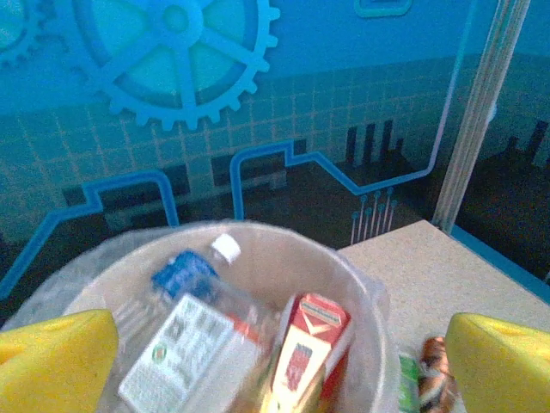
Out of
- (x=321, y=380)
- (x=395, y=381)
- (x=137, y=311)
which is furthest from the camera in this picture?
(x=137, y=311)

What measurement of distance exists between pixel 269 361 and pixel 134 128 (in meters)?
0.358

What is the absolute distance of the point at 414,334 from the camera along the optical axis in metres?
0.590

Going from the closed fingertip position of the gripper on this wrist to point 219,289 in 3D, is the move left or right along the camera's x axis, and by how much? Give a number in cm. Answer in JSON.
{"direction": "left", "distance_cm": 4.7}

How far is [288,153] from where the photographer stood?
592 mm

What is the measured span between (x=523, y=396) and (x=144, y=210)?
0.530 m

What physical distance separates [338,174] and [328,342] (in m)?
0.435

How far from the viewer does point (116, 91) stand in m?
0.430

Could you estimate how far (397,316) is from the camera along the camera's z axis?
62.3cm

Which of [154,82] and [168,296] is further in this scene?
[154,82]

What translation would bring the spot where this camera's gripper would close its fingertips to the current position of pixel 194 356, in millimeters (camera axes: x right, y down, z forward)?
(-60, 76, 150)

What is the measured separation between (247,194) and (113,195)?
0.217m

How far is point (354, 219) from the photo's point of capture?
2.476ft

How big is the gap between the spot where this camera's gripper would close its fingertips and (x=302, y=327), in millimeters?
206

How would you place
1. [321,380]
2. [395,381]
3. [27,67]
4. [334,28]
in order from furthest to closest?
[334,28] > [27,67] > [321,380] > [395,381]

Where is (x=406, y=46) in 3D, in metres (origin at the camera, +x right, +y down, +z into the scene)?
(0.230, -0.279, 0.582)

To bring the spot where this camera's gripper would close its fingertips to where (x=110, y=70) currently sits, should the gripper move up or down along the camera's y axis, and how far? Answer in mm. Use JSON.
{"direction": "up", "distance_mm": 205}

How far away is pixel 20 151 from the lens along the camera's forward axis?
417mm

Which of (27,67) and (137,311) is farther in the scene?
(27,67)

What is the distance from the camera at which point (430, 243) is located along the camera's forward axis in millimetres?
790

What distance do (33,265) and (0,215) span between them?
0.092 metres

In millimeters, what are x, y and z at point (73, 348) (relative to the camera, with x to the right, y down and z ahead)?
(-46, 33, 76)

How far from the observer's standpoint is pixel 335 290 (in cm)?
31.7

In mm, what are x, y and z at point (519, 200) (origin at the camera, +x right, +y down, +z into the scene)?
(516, -11, 698)

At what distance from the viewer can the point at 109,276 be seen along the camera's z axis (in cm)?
30.9

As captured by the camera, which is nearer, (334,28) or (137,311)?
(137,311)

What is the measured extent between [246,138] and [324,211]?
0.248 m
